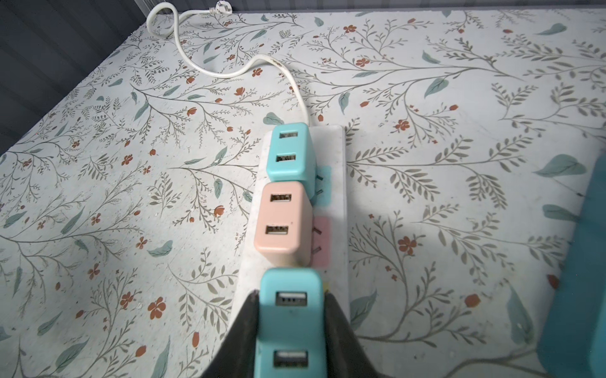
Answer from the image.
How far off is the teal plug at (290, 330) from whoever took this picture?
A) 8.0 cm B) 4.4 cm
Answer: A
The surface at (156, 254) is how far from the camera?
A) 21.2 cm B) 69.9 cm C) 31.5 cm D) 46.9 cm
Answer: A
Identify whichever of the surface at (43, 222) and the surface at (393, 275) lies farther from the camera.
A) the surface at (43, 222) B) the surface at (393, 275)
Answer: A
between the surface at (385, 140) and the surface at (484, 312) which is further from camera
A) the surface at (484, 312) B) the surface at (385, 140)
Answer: B
